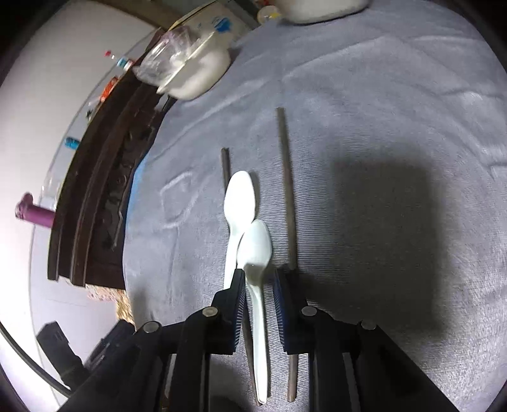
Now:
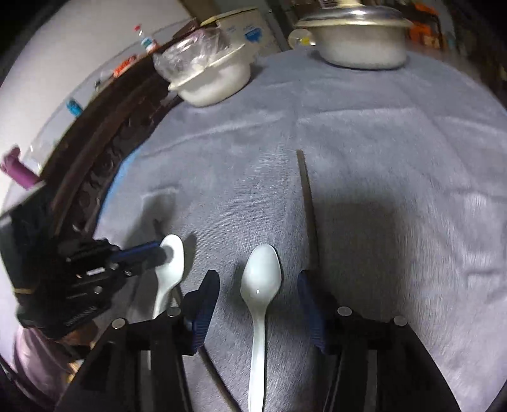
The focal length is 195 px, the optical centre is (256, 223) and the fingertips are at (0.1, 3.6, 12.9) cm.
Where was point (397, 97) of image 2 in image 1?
[368, 33]
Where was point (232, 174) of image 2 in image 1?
[236, 140]
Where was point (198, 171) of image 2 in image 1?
[205, 150]
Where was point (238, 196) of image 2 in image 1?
[246, 155]
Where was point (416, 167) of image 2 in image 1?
[403, 81]
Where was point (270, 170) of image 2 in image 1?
[269, 125]
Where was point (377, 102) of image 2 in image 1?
[350, 41]
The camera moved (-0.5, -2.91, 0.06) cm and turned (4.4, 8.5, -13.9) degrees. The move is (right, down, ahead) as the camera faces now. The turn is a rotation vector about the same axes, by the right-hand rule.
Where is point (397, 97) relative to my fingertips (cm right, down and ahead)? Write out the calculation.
Same point in image 1: (368, 33)
Lens distortion: too large to triangulate
Depth by eye ≈ 15.0 cm
Right of the camera ≈ 16.8 cm
Down from the camera ≈ -15.1 cm
Offset = (right, down, depth) - fingertips = (16.8, -15.1, 15.0) - (0.1, 3.6, 12.9) = (16.7, -18.7, 2.1) cm
Between the fingers? no
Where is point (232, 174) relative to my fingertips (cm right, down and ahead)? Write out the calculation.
Same point in image 1: (236, 140)
Lens distortion: too large to triangulate
Depth by eye ≈ 19.4 cm
Right of the camera ≈ -2.5 cm
Down from the camera ≈ -5.0 cm
Offset = (right, down, depth) - fingertips = (-2.5, -5.0, 19.4) - (0.1, 3.6, 12.9) = (-2.6, -8.6, 6.5) cm
Between the fingers? no
